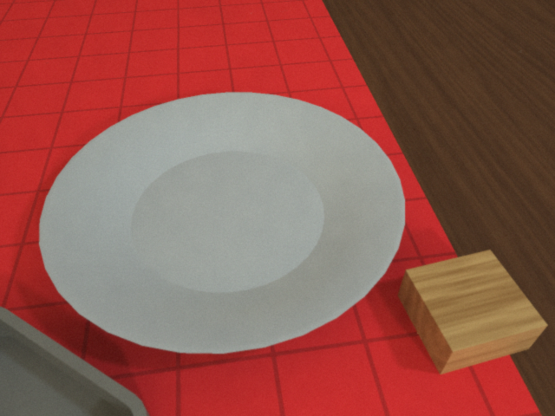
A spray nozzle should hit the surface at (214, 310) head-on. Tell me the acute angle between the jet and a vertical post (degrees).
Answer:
around 24°
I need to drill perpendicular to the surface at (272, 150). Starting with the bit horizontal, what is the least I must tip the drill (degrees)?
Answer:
around 68°
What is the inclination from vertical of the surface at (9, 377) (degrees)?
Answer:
around 90°
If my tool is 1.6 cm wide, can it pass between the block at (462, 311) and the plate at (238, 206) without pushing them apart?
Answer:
no
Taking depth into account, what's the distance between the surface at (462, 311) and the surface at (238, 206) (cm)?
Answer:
around 13.8 cm
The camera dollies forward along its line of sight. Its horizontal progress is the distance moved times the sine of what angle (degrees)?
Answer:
around 44°
